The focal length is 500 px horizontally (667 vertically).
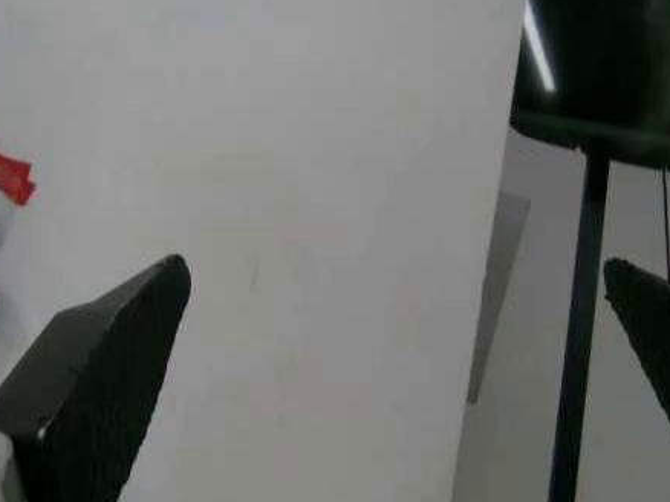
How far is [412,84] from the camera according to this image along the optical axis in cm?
58.0

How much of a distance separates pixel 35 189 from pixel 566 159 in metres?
0.91

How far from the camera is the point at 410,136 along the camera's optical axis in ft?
1.86

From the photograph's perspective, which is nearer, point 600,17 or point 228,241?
point 228,241

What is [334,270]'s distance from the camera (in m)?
0.53

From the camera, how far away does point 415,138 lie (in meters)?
0.57

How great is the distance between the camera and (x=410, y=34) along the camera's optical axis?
59.2cm

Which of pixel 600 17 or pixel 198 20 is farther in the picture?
pixel 600 17

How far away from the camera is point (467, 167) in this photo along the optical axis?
57.0cm

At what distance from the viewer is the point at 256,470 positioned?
481 millimetres

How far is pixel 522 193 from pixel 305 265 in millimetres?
626

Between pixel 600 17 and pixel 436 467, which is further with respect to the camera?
pixel 600 17

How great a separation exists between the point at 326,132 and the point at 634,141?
2.127ft

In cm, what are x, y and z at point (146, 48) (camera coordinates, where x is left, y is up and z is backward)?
(20.4, 16.4, -54.2)

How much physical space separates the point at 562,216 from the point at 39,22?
0.89 m

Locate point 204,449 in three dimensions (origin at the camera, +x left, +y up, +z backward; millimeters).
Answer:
(125, -143, -477)

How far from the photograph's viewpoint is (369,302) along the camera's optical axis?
527mm

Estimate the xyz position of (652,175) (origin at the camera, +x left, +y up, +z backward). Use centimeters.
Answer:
(-61.9, 11.0, -95.3)

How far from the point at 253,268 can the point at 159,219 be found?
0.10 meters

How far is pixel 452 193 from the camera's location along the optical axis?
0.56 meters

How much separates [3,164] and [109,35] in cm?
14.5
